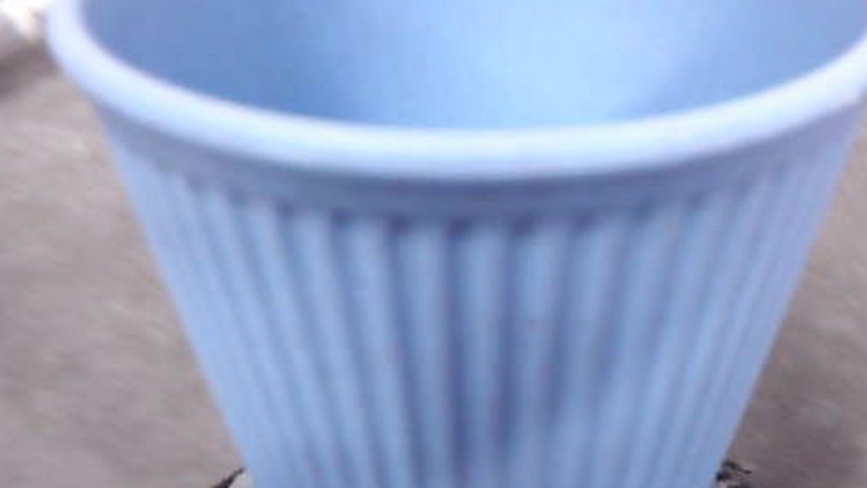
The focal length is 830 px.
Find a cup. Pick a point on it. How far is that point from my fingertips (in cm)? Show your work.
Where the fingertips would meet: at (485, 477), depth ~ 13.4 cm
Cup: at (481, 152), depth ~ 5.0 cm
Ahead = object depth - fingertip depth = 5.0 - 13.4 = -8.4 cm
Right of the fingertips ~ 0.0 cm
Down from the fingertips ~ -3.6 cm
Straight-line distance = sqrt(ahead**2 + right**2 + down**2) = sqrt((-8.4)**2 + 0.0**2 + (-3.6)**2) = 9.1 cm
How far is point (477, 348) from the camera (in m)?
0.061
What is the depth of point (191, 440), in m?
0.181
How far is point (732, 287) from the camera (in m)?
0.064
